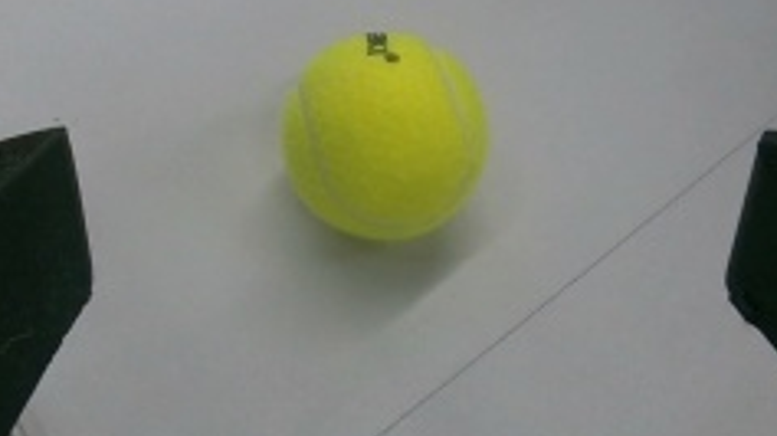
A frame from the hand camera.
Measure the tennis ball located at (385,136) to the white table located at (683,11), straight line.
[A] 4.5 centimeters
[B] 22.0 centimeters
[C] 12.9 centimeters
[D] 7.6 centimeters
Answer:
B
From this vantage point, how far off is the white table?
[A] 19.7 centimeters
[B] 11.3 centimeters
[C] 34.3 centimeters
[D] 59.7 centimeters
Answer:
C
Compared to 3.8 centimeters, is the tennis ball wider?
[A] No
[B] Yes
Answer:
B
